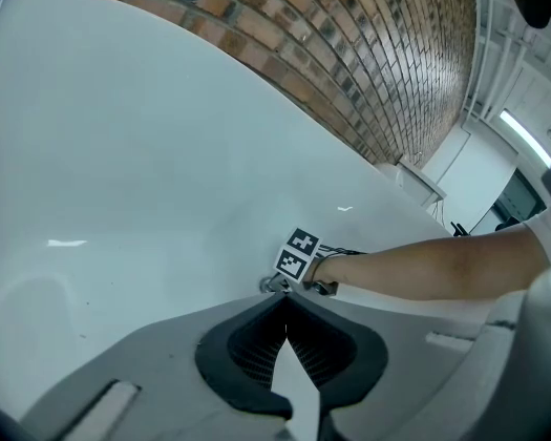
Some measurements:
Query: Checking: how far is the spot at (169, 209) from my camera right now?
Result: Estimated at 317 mm.
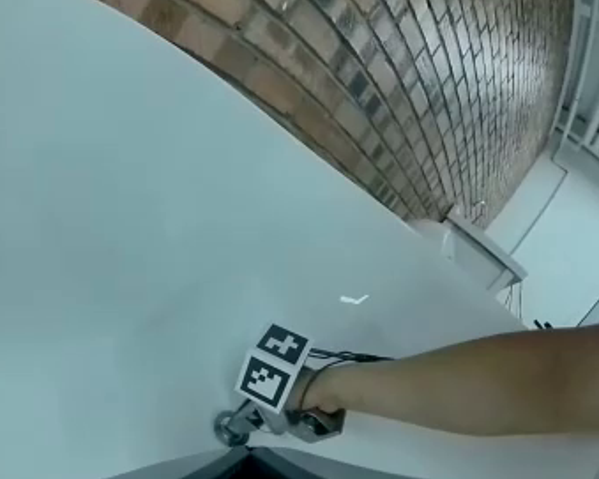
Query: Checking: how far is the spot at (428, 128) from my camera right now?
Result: Estimated at 799 mm.
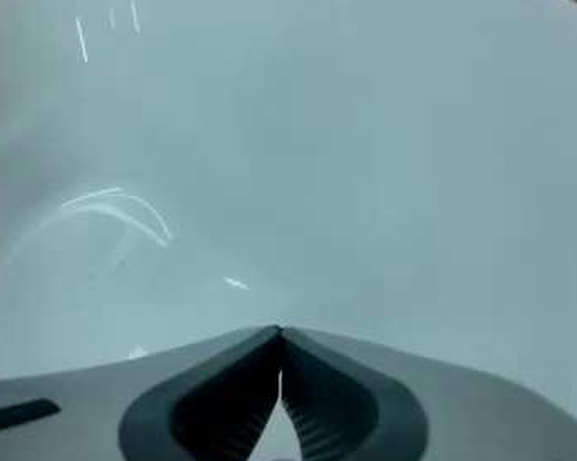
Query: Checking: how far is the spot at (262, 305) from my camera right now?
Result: Estimated at 357 mm.
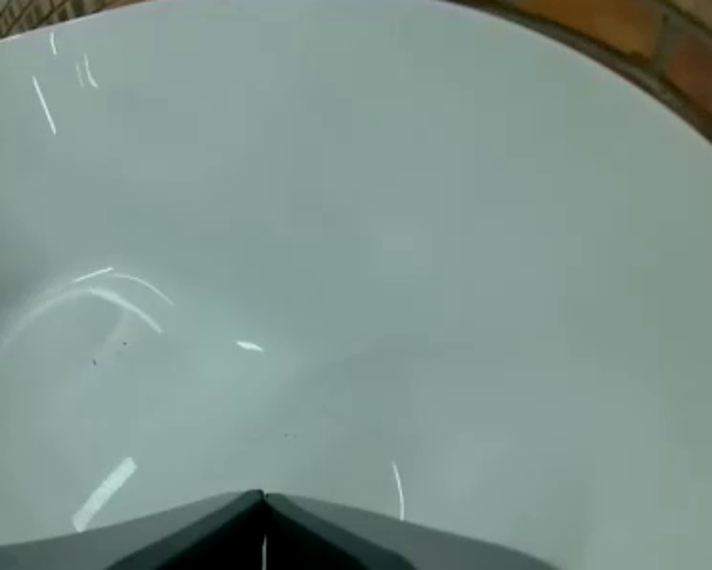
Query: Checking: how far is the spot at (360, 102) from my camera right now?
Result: Estimated at 241 mm.
